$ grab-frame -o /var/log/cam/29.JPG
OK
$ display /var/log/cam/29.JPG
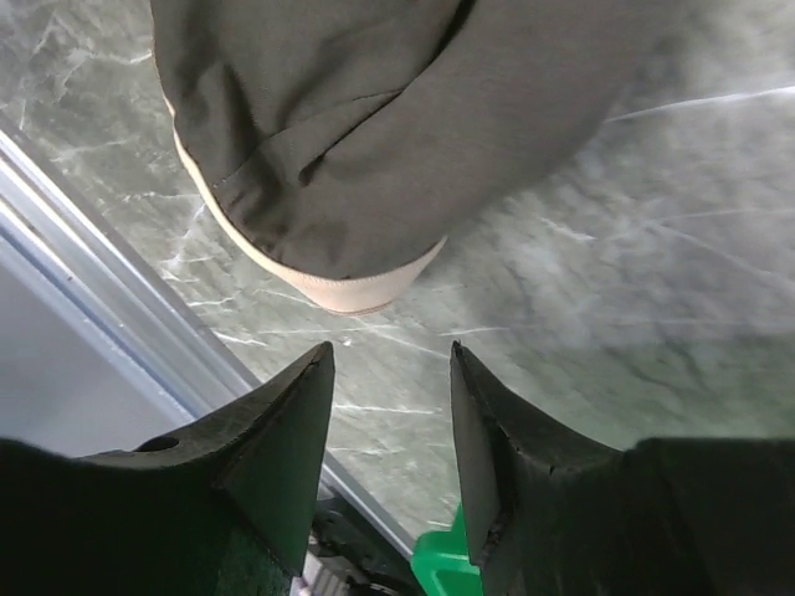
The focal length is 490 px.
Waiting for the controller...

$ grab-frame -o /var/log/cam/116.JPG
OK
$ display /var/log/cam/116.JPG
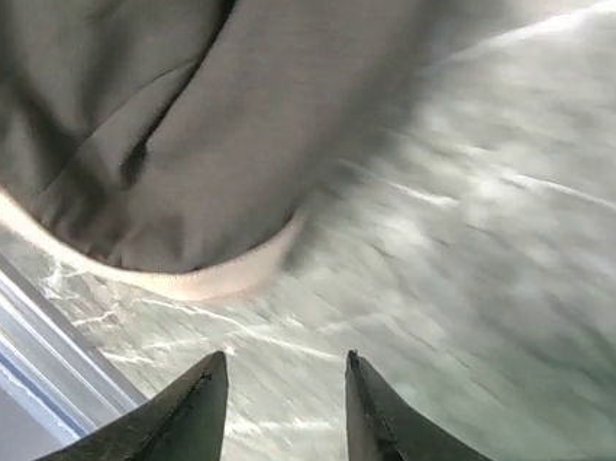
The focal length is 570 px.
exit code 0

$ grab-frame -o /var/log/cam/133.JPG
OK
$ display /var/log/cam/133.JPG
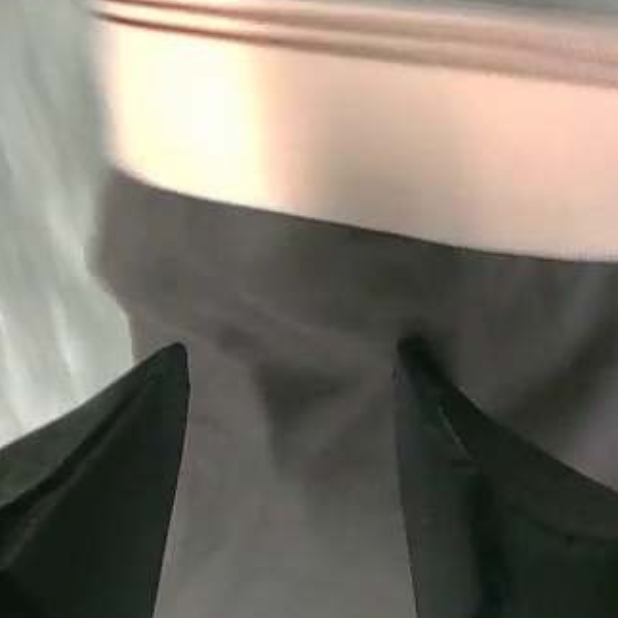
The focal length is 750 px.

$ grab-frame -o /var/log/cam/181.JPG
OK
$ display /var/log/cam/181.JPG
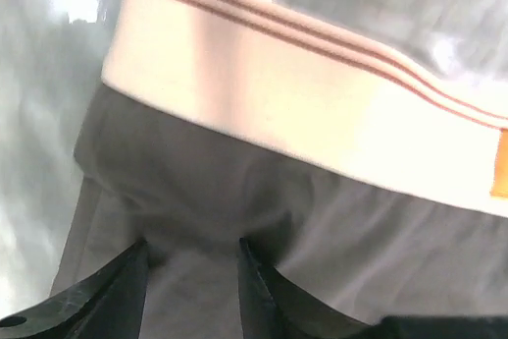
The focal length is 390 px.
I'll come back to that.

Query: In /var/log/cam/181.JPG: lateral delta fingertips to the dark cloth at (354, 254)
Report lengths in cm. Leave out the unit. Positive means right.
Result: 6.4
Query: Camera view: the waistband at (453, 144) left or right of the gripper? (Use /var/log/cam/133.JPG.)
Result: right
